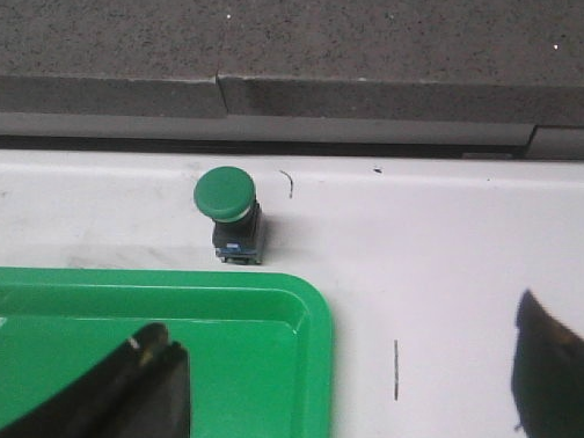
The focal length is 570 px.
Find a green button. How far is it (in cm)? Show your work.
Location: (224, 191)
Endpoints: (195, 194), (254, 194)
Size in pixels = 254 − 195 = 59 px
Actual size ≈ 3.6 cm
Distance = focal length × actual size ÷ size in pixels = 570 × 3.6 ÷ 59 = 34.8 cm
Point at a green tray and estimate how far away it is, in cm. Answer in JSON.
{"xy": [254, 330], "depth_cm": 38.2}
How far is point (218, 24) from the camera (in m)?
0.405
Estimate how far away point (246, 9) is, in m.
0.412
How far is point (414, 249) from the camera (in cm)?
41.2
